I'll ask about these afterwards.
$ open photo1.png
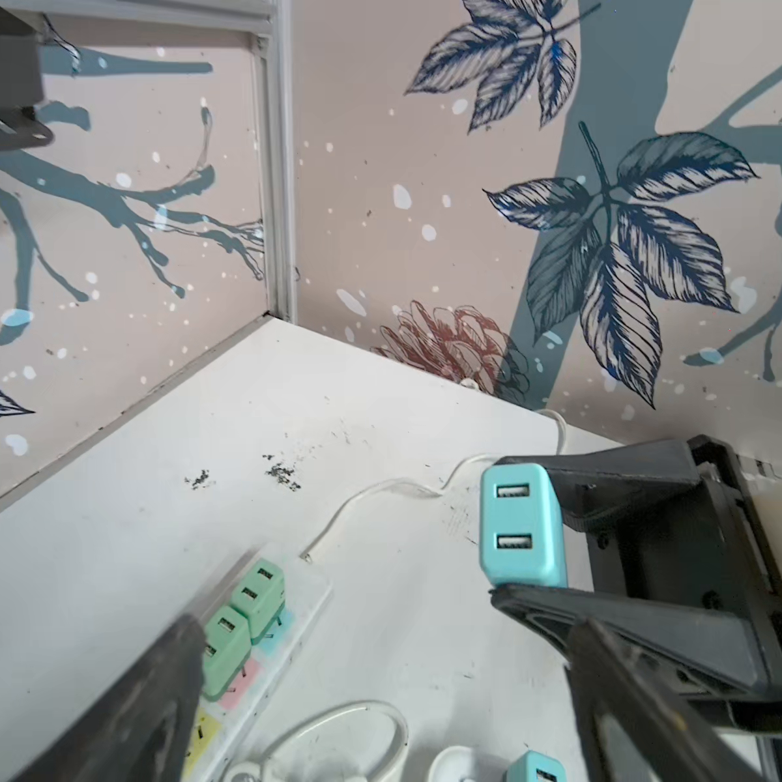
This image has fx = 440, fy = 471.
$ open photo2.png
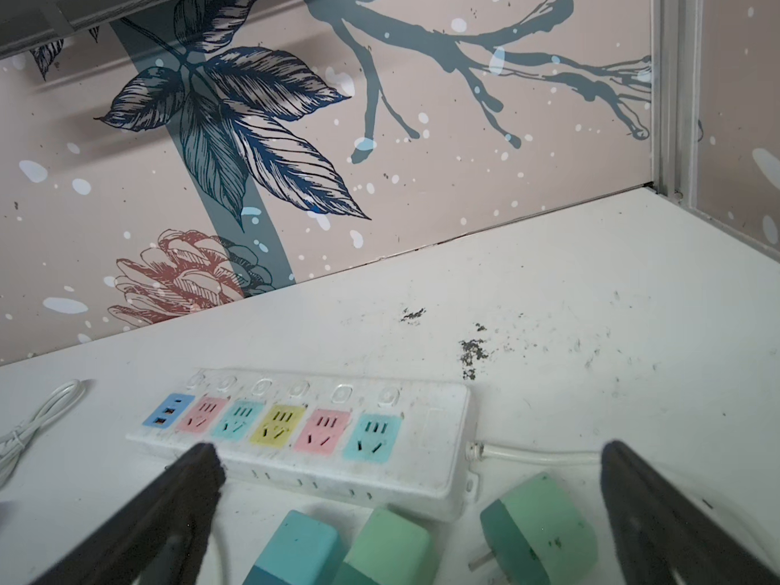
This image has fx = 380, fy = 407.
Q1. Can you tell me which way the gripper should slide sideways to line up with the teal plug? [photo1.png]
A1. left

